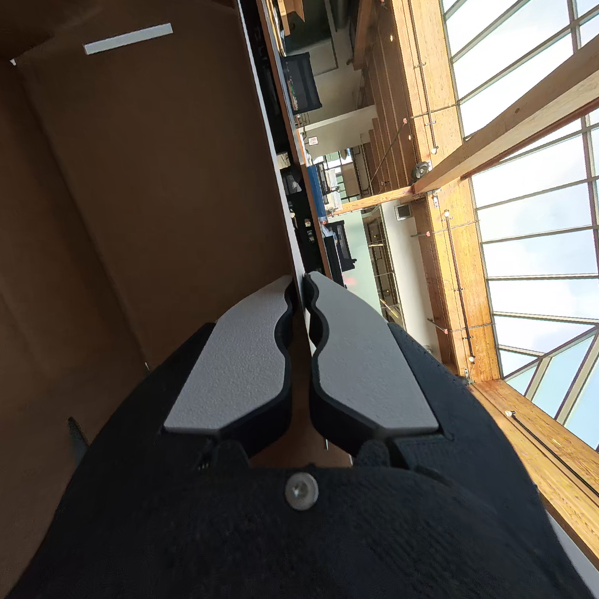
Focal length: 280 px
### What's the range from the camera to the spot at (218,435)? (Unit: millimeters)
63 millimeters

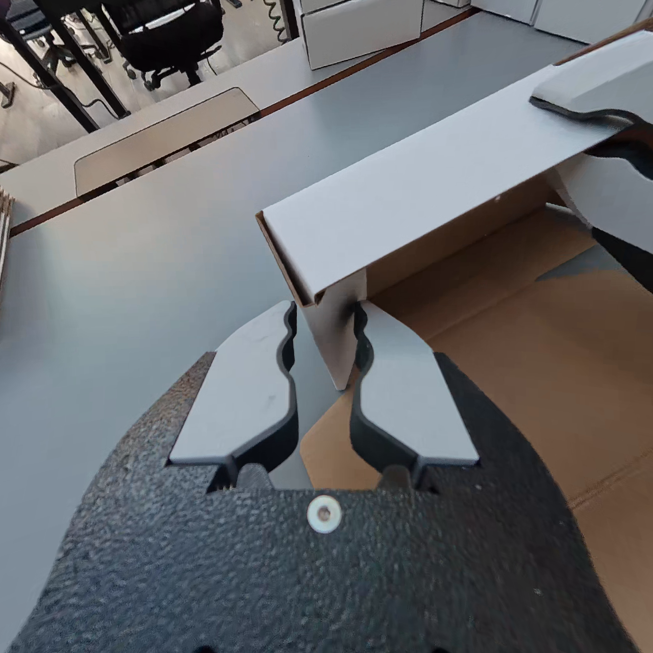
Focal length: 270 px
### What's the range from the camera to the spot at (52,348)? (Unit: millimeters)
234 millimeters

